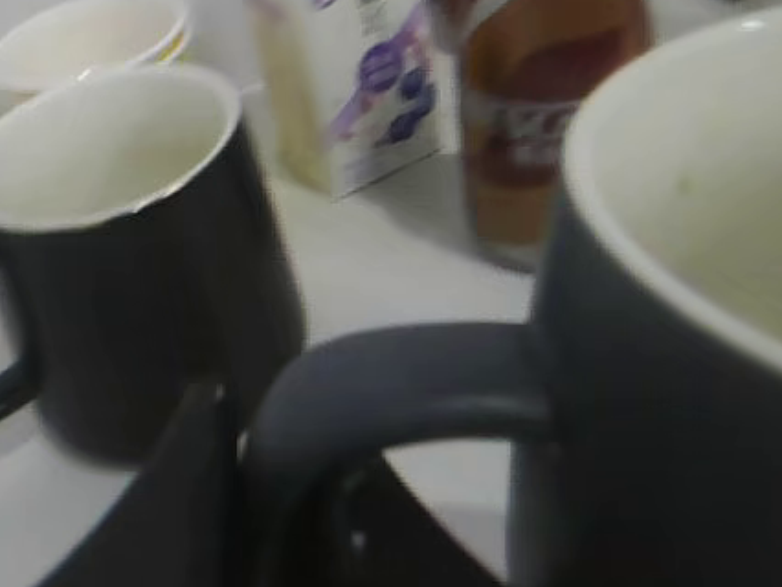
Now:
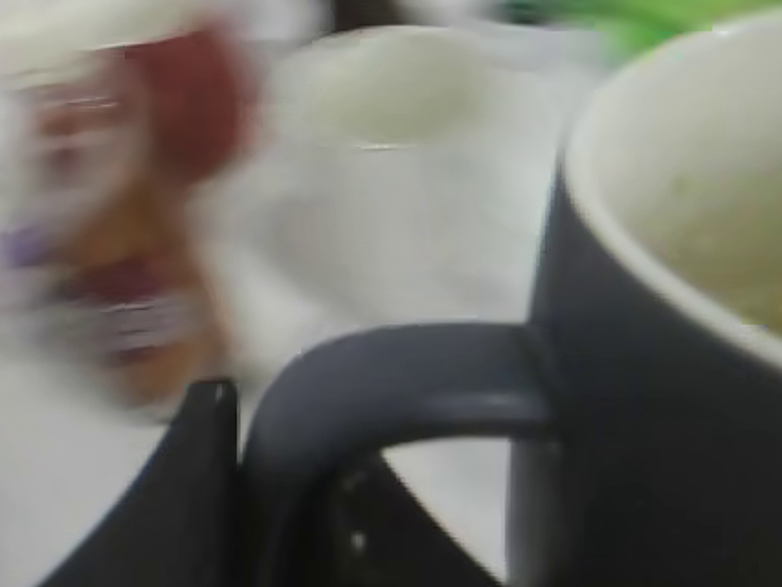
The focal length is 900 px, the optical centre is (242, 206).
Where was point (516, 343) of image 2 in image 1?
on the gripper
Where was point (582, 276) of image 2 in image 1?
on the gripper
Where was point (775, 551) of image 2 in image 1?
on the gripper
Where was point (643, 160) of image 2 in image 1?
moved
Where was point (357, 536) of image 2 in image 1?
on the gripper
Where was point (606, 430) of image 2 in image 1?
on the gripper
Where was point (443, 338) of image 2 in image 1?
on the gripper
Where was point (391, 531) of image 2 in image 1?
on the gripper
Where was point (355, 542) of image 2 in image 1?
on the gripper
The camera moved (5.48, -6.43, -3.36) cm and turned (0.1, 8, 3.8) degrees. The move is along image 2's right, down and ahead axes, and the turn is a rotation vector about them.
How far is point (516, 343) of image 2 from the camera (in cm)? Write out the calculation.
In image 1: it moves with the camera, so can't triangulate
Depth ≈ 8.9 cm
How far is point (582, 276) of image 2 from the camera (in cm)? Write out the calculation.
In image 1: it moves with the camera, so can't triangulate
Depth ≈ 8.2 cm
